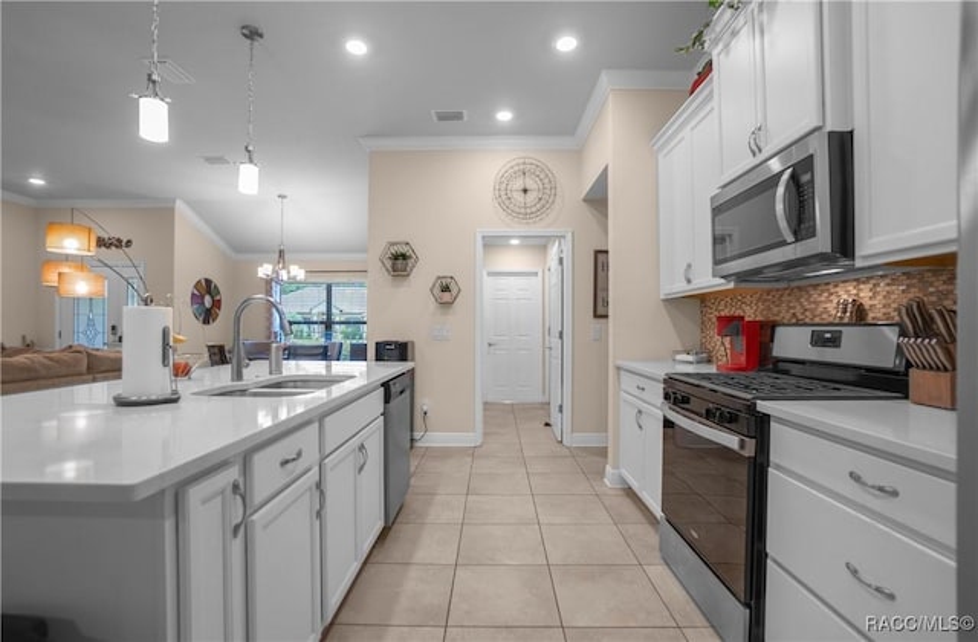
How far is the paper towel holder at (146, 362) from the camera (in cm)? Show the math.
Edges: (146, 306), (146, 405)
Actual span ≈ 28.8 cm
Span in pixels = 405 − 306 = 99 px
Focal length ≈ 440 px
Distance = focal length × actual span ÷ span in pixels = 440 × 28.8 ÷ 99 = 128.0 cm
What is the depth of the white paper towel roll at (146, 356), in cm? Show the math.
Edges: (147, 305), (146, 396)
Actual span ≈ 26.0 cm
Span in pixels = √((147 − 146)² + (396 − 305)²) = 91 px
Distance = focal length × actual span ÷ span in pixels = 440 × 26.0 ÷ 91 = 125.7 cm
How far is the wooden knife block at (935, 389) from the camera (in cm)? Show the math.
Edges: (908, 389), (955, 389)
Actual span ≈ 13.4 cm
Span in pixels = 955 − 908 = 47 px
Distance = focal length × actual span ÷ span in pixels = 440 × 13.4 ÷ 47 = 125.4 cm
